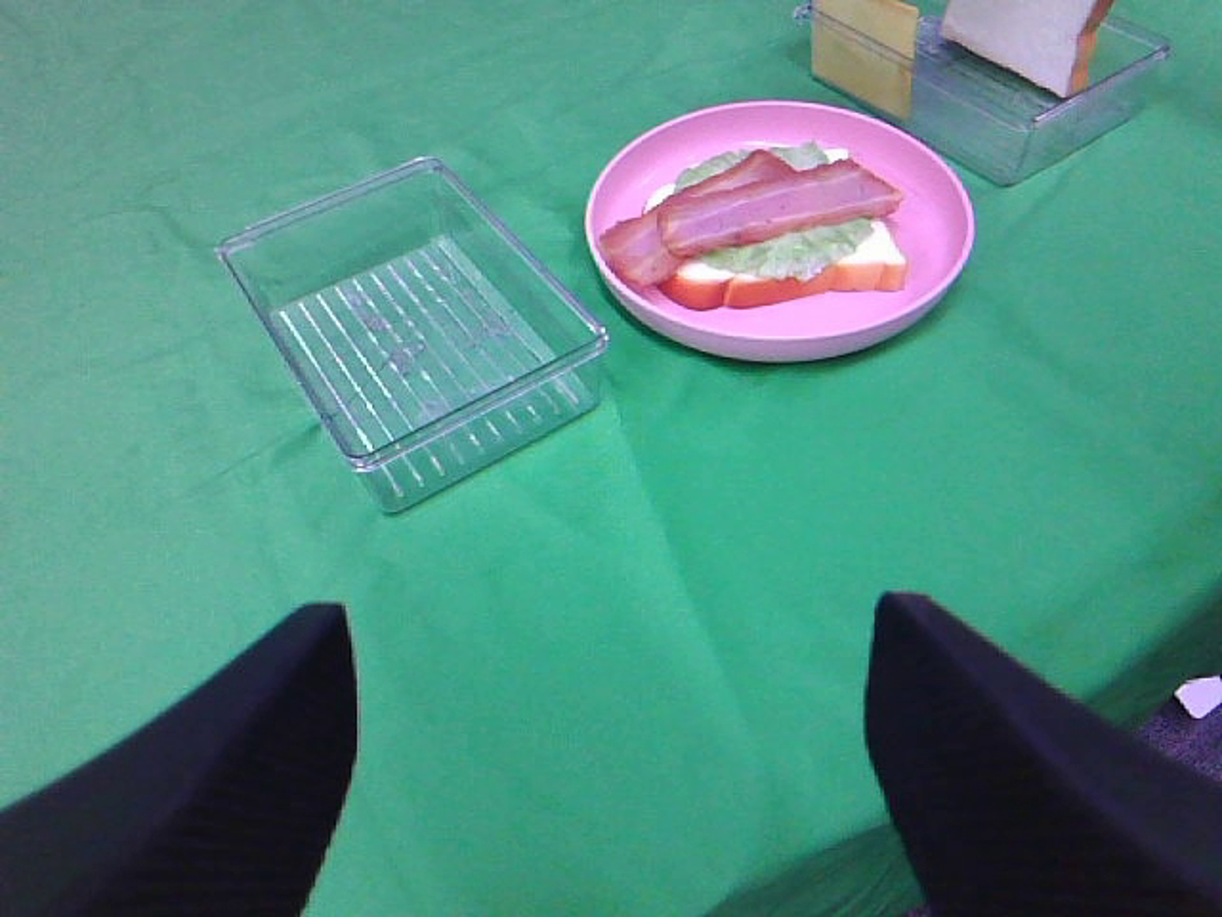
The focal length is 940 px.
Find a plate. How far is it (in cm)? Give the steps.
Pixel: (821, 325)
Opposite edges: (587, 232), (972, 232)
Size in the image = 972 - 587 = 385 px
Physical size ≈ 20.7 cm
Distance from the camera = focal length · physical size / size in the image = 940 · 20.7 / 385 = 50.5 cm
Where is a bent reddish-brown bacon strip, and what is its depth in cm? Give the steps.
Pixel: (833, 191)
Opposite edges: (660, 232), (884, 183)
Size in the image = √((884 - 660)² + (232 - 183)²) = 229 px
Physical size ≈ 13.2 cm
Distance from the camera = focal length · physical size / size in the image = 940 · 13.2 / 229 = 54.2 cm
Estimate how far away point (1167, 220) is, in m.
0.543
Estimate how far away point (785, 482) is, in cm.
44.1
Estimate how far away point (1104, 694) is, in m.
0.389
